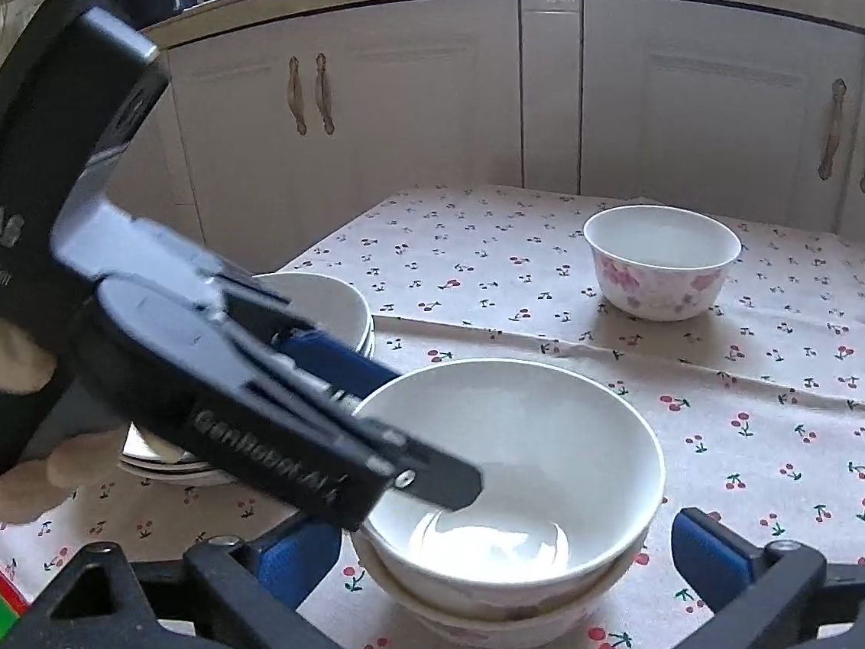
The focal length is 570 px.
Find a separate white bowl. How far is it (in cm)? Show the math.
Pixel: (639, 277)
Edge pixels: (593, 257), (728, 270)
Apparent span = √((728 − 593)² + (270 − 257)²) = 136 px
True span ≈ 8.9 cm
Depth = focal length × true span / apparent span = 570 × 8.9 / 136 = 37.3 cm
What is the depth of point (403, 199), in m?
0.61
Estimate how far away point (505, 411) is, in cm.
21.3
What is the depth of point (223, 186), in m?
1.02
